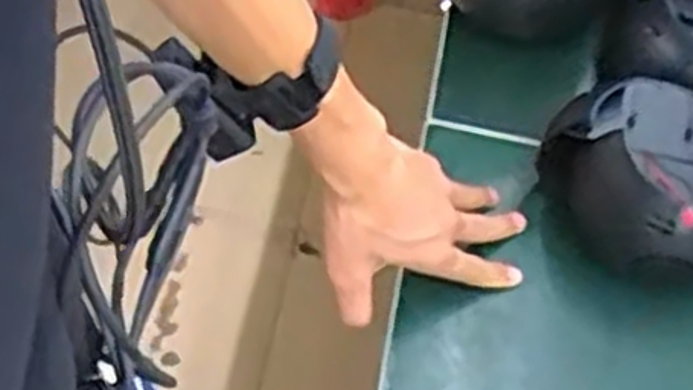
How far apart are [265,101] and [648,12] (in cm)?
35.6

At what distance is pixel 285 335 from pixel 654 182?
3.015 feet

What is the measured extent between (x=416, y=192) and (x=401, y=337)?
0.344ft

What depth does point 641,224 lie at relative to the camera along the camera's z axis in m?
0.687

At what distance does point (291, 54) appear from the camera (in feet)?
1.714

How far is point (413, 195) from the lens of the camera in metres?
0.640

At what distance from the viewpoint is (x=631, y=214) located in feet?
2.271

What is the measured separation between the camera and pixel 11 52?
286 mm

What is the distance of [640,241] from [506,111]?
6.54 inches

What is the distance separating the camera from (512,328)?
71.7 cm

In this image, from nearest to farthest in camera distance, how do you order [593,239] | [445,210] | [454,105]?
[445,210] → [593,239] → [454,105]

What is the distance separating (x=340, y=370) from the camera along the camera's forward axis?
1.507 m

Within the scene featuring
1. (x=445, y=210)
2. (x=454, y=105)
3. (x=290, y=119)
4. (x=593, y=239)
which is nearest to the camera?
(x=290, y=119)

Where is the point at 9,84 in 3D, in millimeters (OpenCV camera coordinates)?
(-94, -31, 291)

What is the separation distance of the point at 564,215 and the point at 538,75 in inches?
5.55

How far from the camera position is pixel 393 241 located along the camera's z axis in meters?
0.633

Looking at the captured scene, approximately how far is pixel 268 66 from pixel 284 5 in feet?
0.100

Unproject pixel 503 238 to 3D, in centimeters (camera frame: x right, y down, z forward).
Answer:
(10.3, 2.9, 72.8)

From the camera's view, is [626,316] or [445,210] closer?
[445,210]

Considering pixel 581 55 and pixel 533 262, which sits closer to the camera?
pixel 533 262

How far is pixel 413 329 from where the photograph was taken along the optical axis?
0.698 m

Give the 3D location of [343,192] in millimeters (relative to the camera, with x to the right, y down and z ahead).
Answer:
(-2, -1, 606)
